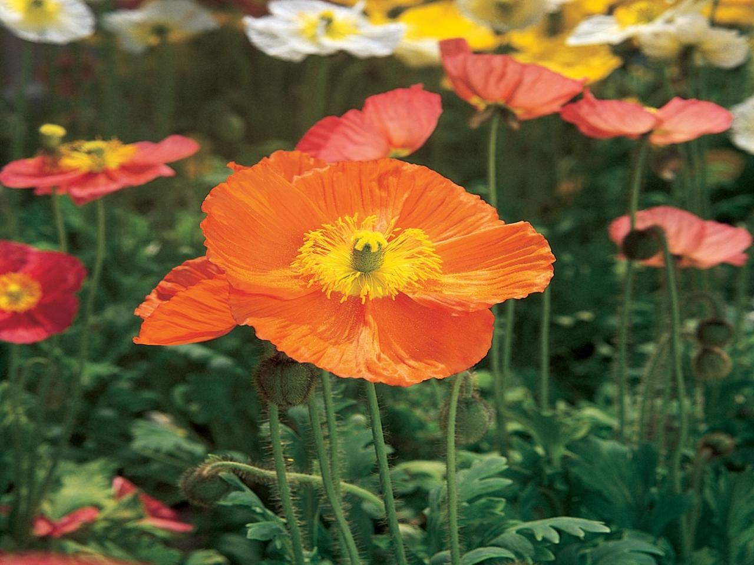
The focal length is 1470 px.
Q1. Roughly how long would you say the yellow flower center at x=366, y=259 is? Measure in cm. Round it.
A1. 4

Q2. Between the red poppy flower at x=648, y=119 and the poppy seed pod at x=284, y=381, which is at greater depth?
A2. red poppy flower

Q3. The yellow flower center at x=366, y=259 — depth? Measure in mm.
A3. 387

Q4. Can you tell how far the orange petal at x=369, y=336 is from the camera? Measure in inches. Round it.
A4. 15

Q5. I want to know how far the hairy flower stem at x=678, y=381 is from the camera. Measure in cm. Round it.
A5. 53

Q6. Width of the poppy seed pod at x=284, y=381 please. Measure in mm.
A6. 16

